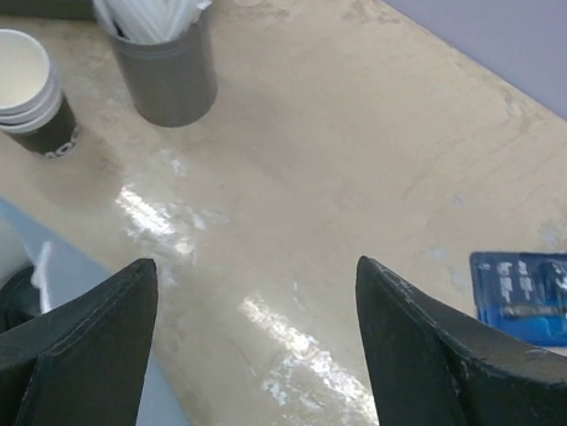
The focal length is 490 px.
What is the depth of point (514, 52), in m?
0.58
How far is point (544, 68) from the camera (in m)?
0.57
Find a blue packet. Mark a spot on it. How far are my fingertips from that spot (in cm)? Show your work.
Where the fingertips would meet: pixel (256, 269), depth ~ 14.9 cm
Blue packet: pixel (550, 301), depth ~ 52.2 cm
Ahead = object depth - fingertip depth = 52.2 - 14.9 = 37.3 cm
Right of the fingertips ~ 31.7 cm
Down from the fingertips ~ 8.0 cm
Distance = sqrt(ahead**2 + right**2 + down**2) = sqrt(37.3**2 + 31.7**2 + 8.0**2) = 49.6 cm
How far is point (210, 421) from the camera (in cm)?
48.4
